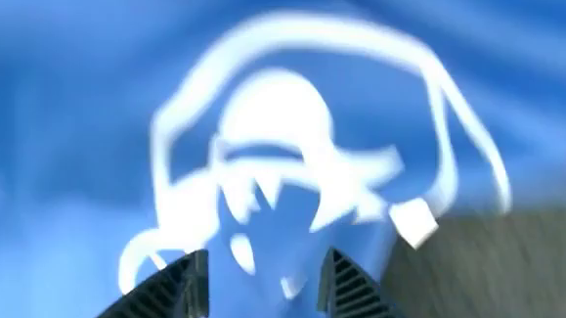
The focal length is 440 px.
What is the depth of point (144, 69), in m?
0.17
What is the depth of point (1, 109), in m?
0.17
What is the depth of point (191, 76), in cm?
16.5
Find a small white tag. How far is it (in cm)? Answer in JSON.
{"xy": [413, 218], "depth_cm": 17.2}
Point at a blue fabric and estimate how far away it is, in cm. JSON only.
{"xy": [89, 84], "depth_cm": 16.6}
